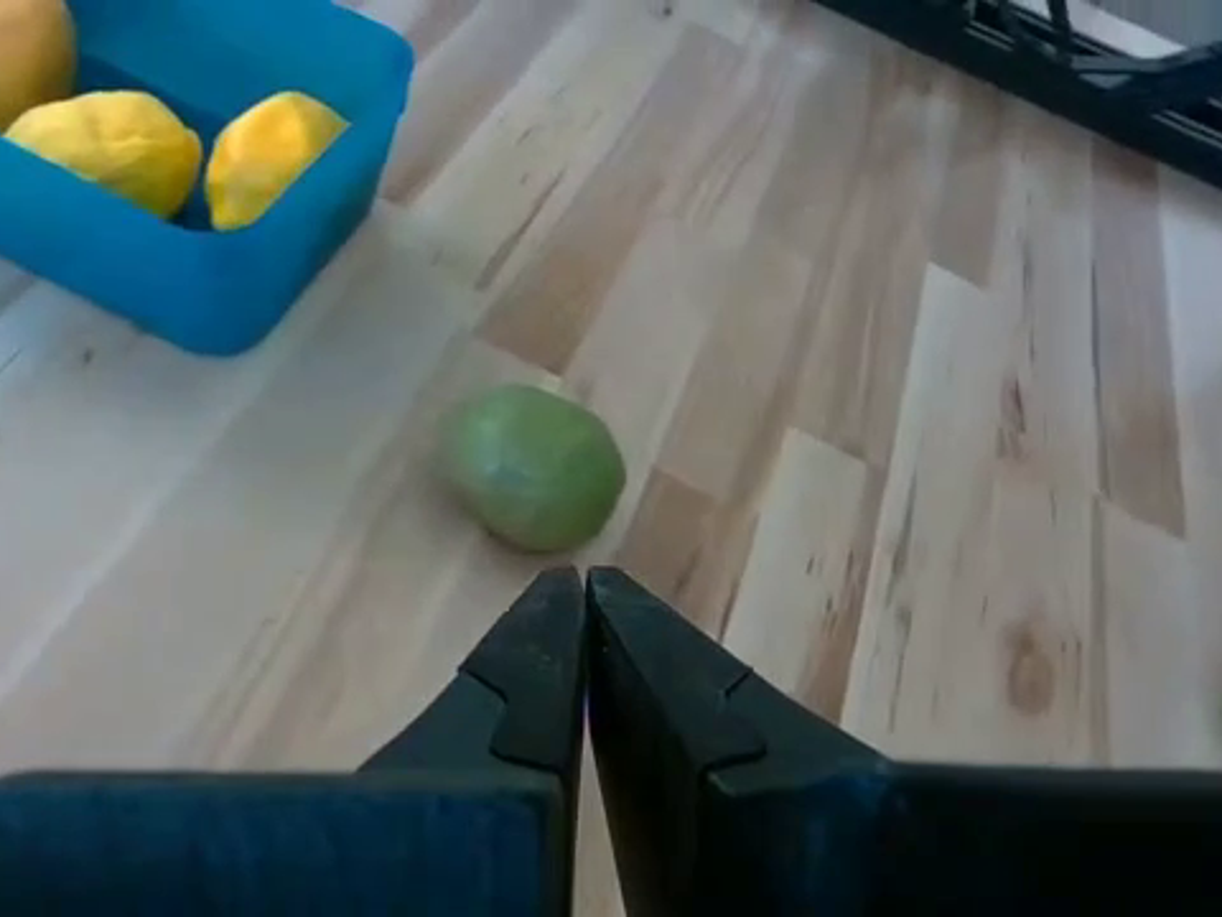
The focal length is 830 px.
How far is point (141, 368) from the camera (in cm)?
27.7
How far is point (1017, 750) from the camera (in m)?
0.274
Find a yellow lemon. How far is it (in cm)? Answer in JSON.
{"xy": [281, 136], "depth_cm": 28.1}
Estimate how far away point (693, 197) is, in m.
0.390
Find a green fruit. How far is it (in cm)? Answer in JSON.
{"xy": [535, 469], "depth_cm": 24.3}
